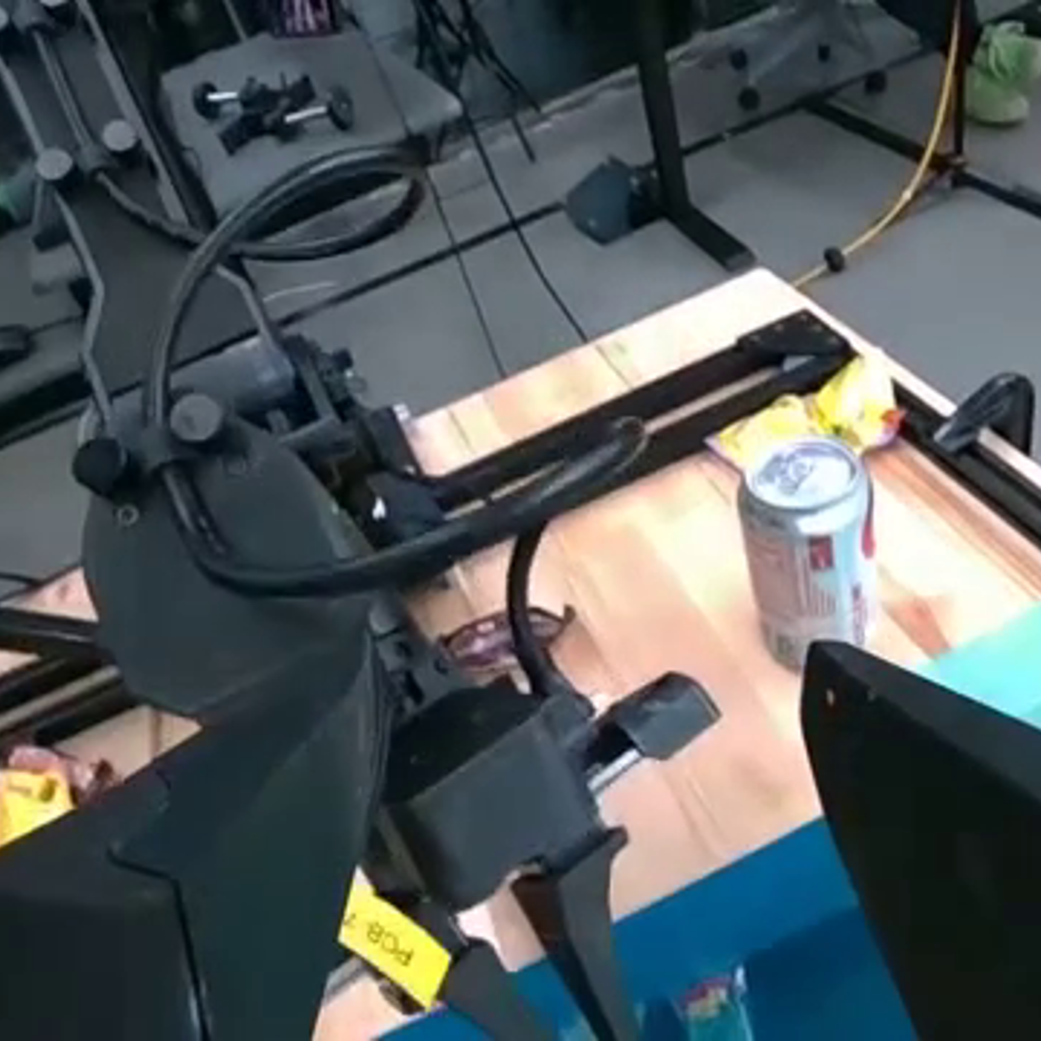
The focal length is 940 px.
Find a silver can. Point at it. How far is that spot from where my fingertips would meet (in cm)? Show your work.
Where the fingertips would meet: pixel (603, 680), depth ≈ 10.9 cm
Silver can: pixel (805, 493), depth ≈ 44.5 cm
Forward = object depth - fingertip depth = 44.5 - 10.9 = 33.6 cm
Right of the fingertips ≈ 12.8 cm
Down from the fingertips ≈ -3.2 cm
Straight-line distance = √(forward² + right² + down²) = √(33.6² + 12.8² + (-3.2)²) = 36.1 cm
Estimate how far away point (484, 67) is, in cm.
354.7
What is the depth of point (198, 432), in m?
0.22
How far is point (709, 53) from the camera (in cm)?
343.0
